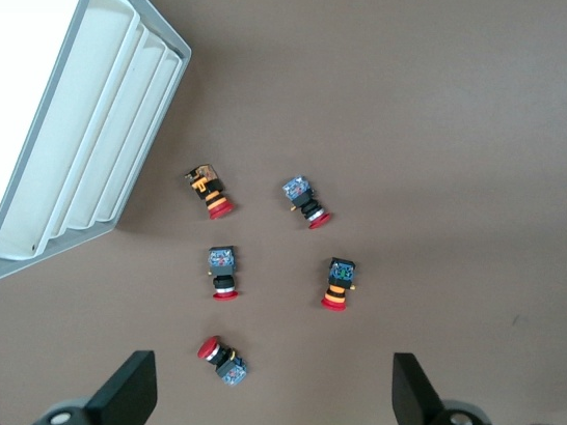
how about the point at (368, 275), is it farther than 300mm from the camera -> Yep.
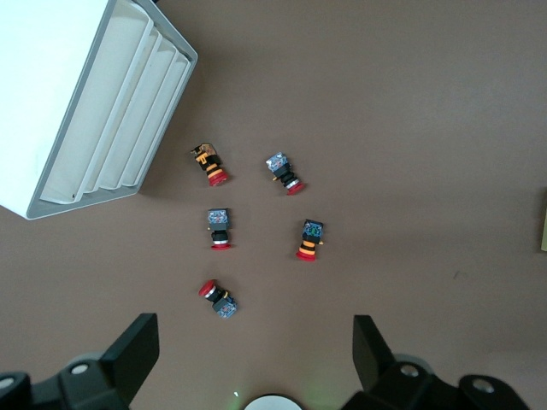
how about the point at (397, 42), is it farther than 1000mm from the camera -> Nope.
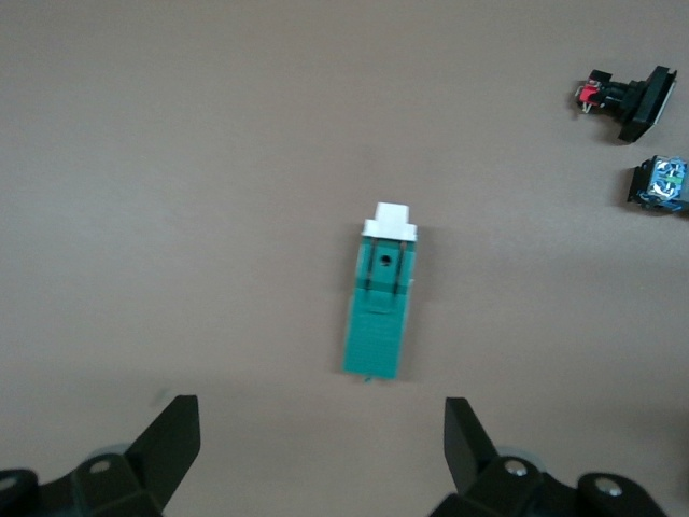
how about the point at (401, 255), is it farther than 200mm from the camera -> Yep.
